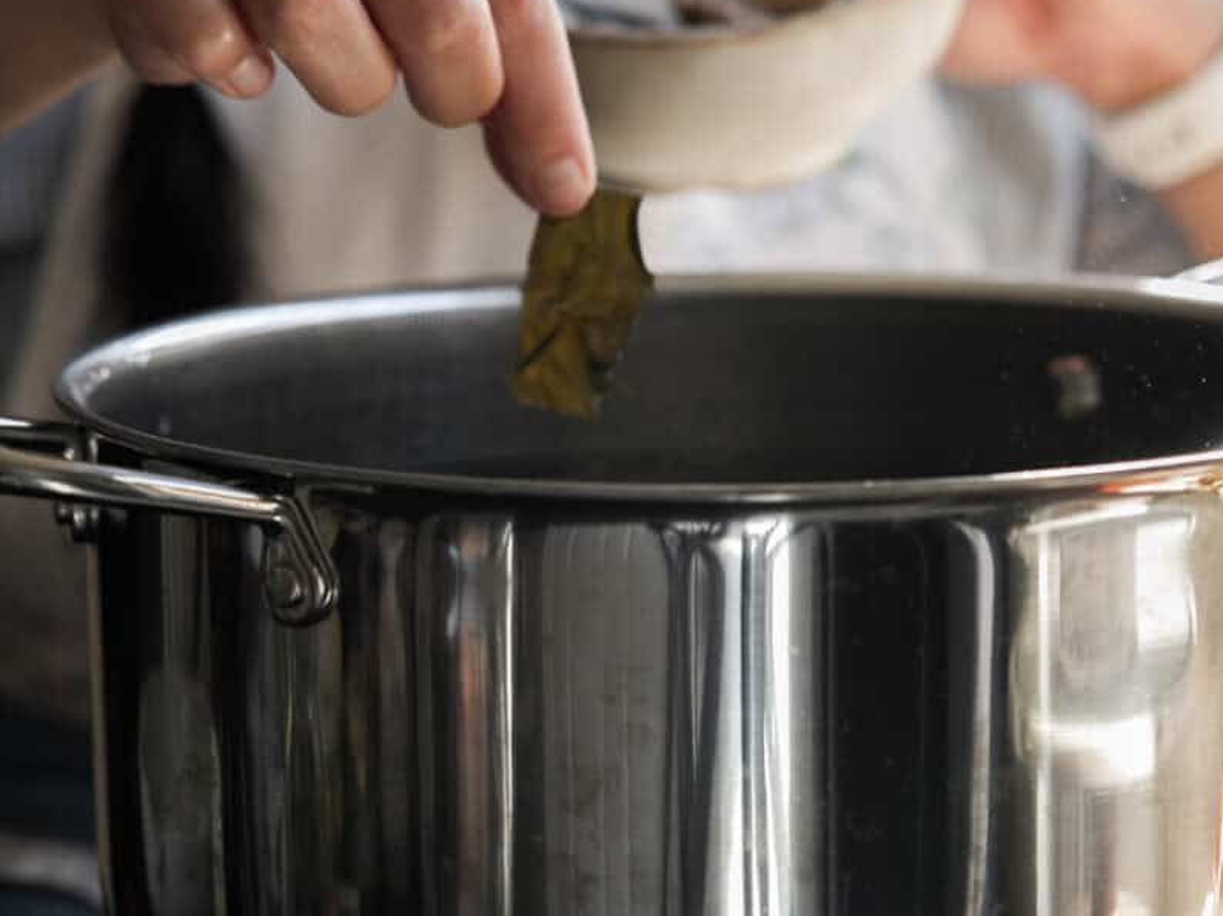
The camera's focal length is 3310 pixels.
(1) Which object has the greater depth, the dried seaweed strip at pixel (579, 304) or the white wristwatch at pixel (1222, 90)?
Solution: The white wristwatch, I'd say.
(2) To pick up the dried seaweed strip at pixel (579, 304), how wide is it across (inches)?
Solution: Best guess: 1 in.
